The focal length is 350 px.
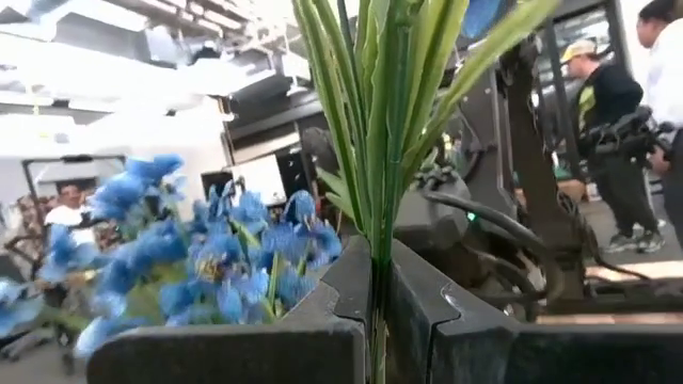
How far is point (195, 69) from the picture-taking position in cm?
362.1

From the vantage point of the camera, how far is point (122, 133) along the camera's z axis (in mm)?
3687

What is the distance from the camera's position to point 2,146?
3.051 metres

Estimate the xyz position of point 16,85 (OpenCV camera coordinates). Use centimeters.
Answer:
(-266.9, -89.1, 278.2)

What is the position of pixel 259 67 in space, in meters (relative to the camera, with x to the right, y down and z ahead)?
(-1.031, -1.546, 4.166)

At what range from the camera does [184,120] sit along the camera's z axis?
13.708ft

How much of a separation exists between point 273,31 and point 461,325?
4.225 m

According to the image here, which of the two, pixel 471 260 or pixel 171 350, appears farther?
pixel 471 260

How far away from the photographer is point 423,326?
0.063 metres

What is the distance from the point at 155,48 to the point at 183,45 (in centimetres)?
31.4

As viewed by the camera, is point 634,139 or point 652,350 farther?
point 634,139

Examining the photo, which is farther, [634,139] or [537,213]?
[634,139]

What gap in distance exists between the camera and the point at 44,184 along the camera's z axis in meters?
3.195

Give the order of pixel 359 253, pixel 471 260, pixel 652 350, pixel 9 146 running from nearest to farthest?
pixel 652 350, pixel 359 253, pixel 471 260, pixel 9 146

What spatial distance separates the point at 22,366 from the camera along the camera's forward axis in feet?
11.224

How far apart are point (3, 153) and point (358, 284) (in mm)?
4282

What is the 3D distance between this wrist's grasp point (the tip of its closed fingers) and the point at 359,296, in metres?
0.042

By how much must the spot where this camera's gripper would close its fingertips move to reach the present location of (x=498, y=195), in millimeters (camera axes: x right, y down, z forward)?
(127, -19, 198)

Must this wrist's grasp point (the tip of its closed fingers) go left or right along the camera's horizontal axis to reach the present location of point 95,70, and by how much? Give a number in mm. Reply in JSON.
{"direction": "left", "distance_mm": 2194}

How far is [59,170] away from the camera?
3275 mm

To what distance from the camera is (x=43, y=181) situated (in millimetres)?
3193

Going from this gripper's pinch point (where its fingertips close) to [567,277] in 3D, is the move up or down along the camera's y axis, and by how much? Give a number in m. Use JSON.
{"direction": "down", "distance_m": 0.102}

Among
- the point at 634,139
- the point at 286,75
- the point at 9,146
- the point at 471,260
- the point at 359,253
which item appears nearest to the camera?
the point at 359,253

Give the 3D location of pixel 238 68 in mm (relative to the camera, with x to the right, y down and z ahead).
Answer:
(-1230, -1463, 3972)

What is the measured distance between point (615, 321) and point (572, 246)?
114 millimetres

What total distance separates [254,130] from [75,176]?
2.174m
